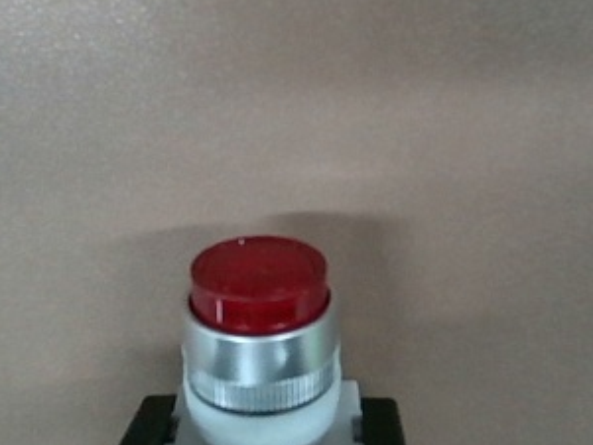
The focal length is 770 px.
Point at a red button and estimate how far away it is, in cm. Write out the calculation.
Location: (255, 284)
Opposite edges: (192, 285), (328, 285)
Size in the image = 328 − 192 = 136 px
Real size ≈ 2.3 cm
Distance = focal length × real size ÷ size in the image = 770 × 2.3 ÷ 136 = 13.0 cm
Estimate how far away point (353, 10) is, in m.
0.15
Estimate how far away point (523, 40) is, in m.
0.15
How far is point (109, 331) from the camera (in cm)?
16.4
